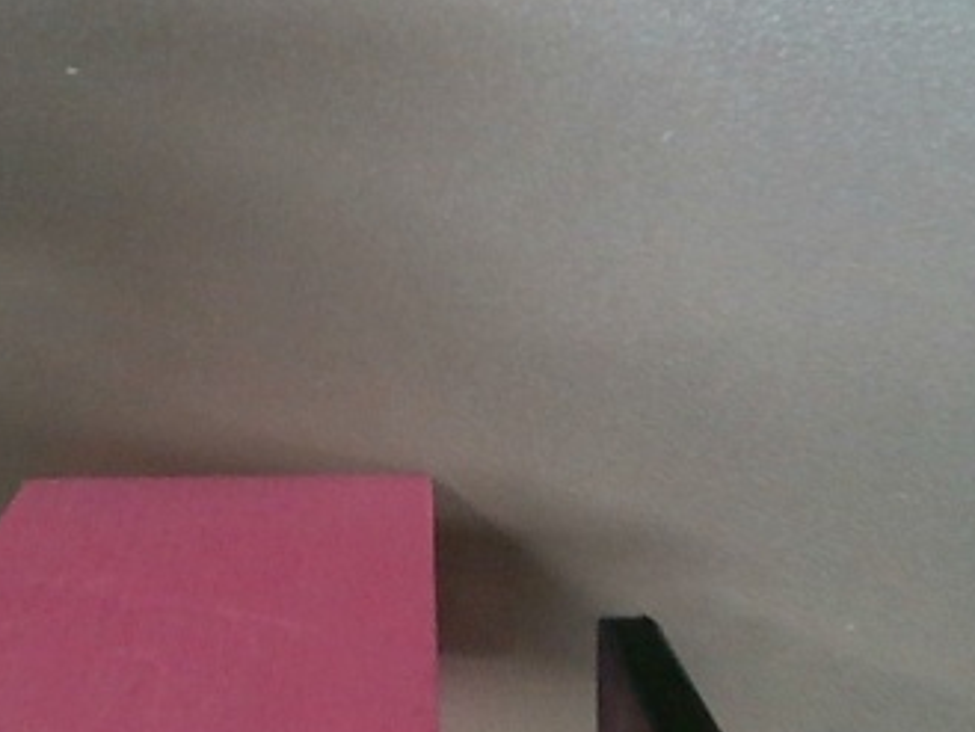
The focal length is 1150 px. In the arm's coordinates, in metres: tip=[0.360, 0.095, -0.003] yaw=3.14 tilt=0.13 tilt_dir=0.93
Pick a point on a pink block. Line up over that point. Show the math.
Pink block: pixel (158, 721)
Where the gripper would land: (265, 633)
Offset right in the picture: about -0.002 m
Offset up in the picture: about 0.024 m, after correcting for the viewing angle (in raw pixels, the point is below the landing spot)
Picture right, in the arm's axes = (cos(yaw), sin(yaw)) = (cos(3.14), sin(3.14)) = (-1.000, 0.002)
Picture up, in the arm's axes = (-sin(yaw), cos(yaw)) = (-0.002, -1.000)
Move = offset right * picture right + offset up * picture up = -0.002 * (-1.000, 0.002) + 0.024 * (-0.002, -1.000) = (0.002, -0.024) m
Goal = tip + move = (0.360, 0.095) + (0.002, -0.024) = (0.362, 0.071) m
Distance to move = sqrt(0.002^2 + (-0.024)^2) = 0.024 m
Lined up before the move (within 0.02 m)? 0.024 >= 0.02, so no
